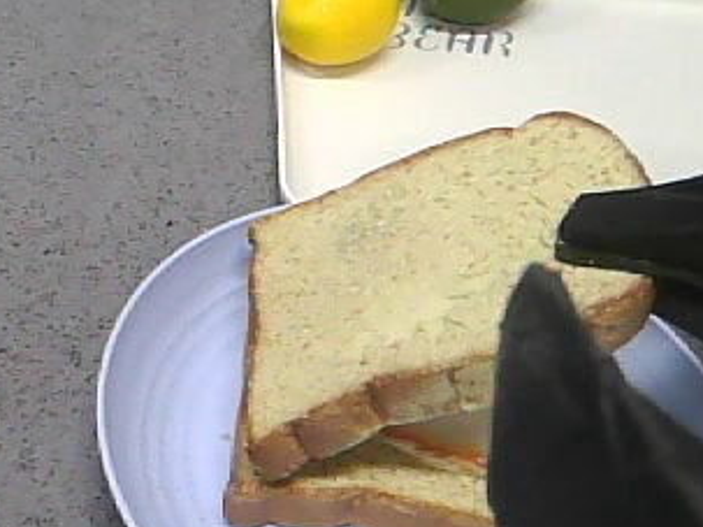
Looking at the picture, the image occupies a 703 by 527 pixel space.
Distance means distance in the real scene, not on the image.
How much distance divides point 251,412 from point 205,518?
4.1 cm

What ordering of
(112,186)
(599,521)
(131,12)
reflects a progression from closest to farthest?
1. (599,521)
2. (112,186)
3. (131,12)

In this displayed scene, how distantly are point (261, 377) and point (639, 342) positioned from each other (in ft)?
0.50

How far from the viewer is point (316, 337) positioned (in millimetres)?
385

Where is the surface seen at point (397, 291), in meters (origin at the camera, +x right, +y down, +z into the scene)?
(0.015, 0.009, 0.388)

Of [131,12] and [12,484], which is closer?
[12,484]

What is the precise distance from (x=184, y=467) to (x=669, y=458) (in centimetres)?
31.8

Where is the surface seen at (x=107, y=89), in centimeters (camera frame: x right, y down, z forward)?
(-12.3, -8.8, 56.5)

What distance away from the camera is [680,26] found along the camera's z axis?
27.83 inches

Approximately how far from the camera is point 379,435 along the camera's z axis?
391mm

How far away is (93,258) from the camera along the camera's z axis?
46.9 cm

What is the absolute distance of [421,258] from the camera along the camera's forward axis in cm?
39.5

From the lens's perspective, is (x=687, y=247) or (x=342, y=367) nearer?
(x=687, y=247)

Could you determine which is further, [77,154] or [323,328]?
[77,154]

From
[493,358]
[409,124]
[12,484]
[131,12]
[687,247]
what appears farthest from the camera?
[131,12]

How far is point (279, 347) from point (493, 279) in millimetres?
74

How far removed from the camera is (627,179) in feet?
1.28

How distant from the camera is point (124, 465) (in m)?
0.37

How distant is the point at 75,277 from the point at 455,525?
182mm

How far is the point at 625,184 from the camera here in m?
0.39

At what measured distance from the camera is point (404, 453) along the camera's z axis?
387 millimetres

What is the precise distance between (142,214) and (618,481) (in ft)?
1.38

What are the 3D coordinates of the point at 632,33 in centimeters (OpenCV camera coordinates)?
(16.7, -13.8, 69.4)
